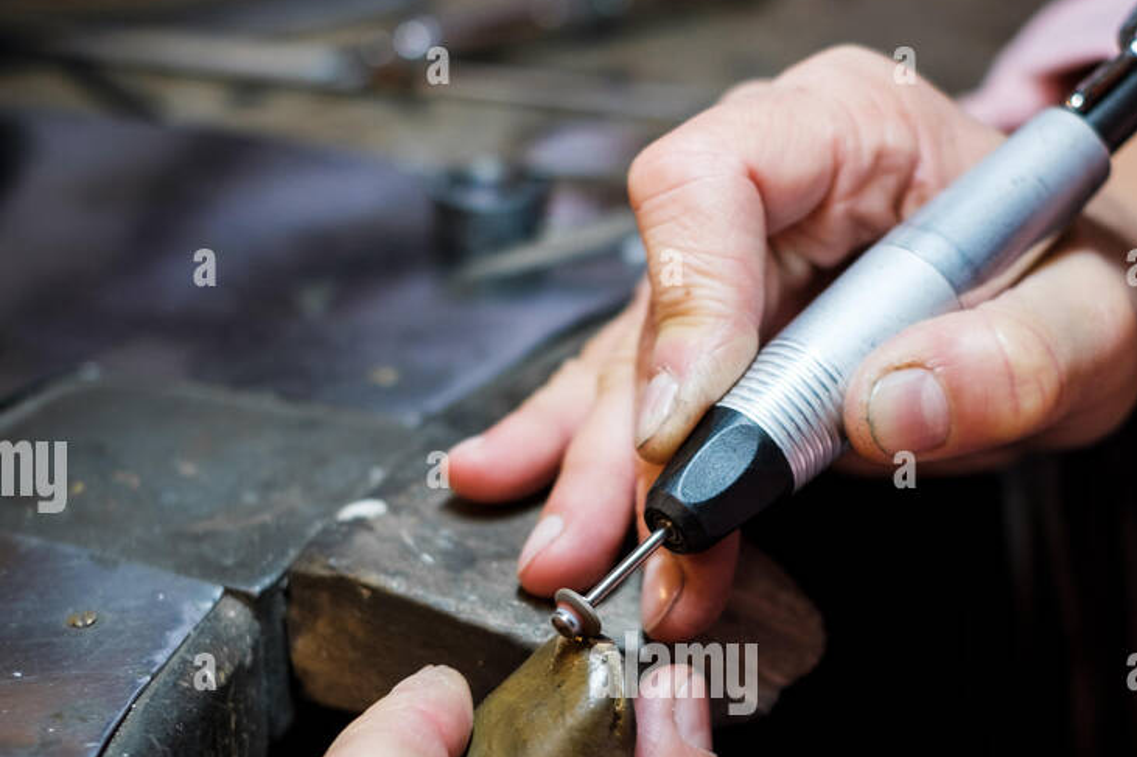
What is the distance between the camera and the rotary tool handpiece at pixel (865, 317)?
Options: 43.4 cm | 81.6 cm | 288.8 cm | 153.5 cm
43.4 cm
